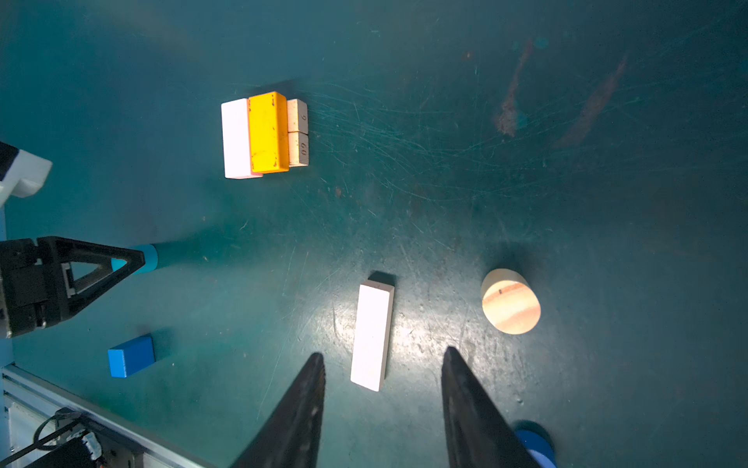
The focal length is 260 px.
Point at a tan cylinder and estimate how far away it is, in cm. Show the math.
Position in the image: (510, 301)
Opposite edges: (486, 316), (530, 288)
Apparent span = sqrt((530 - 486)^2 + (316 - 288)^2) = 52 px
Real span ≈ 2.9 cm
Distance = focal length * real span / apparent span = 260 * 2.9 / 52 = 14.5 cm
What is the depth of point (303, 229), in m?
0.23
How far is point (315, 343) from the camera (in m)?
0.24
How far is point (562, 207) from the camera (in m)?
0.17
